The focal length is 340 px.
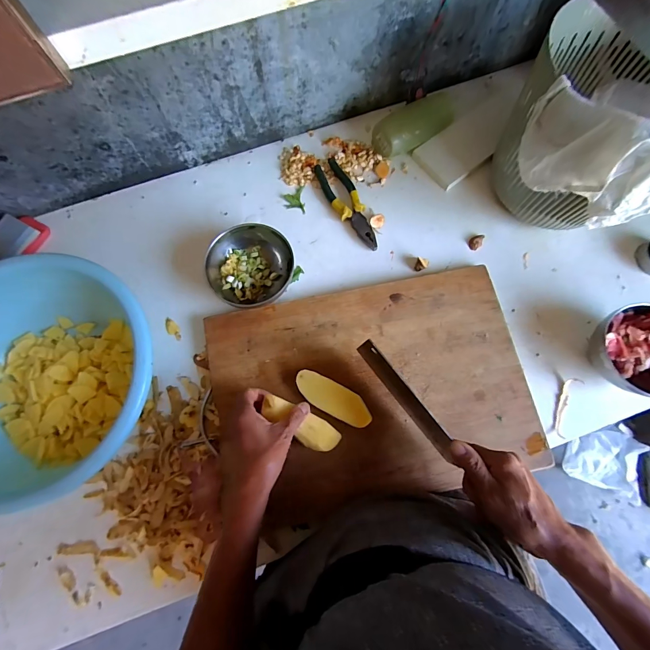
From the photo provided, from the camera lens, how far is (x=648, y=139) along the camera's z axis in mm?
359

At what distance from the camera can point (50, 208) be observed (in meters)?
0.650

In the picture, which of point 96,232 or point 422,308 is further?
point 96,232

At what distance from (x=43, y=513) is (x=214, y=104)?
0.684 meters

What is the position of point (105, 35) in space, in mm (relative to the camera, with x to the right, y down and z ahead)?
(-120, -158, 186)

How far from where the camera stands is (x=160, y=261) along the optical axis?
60.9cm

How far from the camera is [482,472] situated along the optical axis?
37.6 cm

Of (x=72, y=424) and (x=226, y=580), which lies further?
(x=72, y=424)

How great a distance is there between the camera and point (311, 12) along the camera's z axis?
0.487 metres

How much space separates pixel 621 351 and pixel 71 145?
0.908m

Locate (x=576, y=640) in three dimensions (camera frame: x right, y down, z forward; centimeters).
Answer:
(19.9, 25.0, 26.9)

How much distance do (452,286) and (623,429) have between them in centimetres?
126.8

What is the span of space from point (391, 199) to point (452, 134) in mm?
187

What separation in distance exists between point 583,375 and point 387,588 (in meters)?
0.473

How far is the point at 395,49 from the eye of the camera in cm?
58.3

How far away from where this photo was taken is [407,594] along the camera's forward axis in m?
0.265

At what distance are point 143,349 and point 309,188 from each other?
40.7 cm

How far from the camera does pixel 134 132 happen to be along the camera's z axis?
55.5 cm

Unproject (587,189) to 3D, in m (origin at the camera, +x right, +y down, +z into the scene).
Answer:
(0.318, -0.165, 0.412)

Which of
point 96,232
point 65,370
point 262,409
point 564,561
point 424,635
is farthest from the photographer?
point 96,232

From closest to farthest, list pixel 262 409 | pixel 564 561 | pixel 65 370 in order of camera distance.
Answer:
pixel 564 561
pixel 262 409
pixel 65 370

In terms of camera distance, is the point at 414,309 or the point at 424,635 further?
the point at 414,309

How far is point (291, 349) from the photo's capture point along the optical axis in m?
0.549
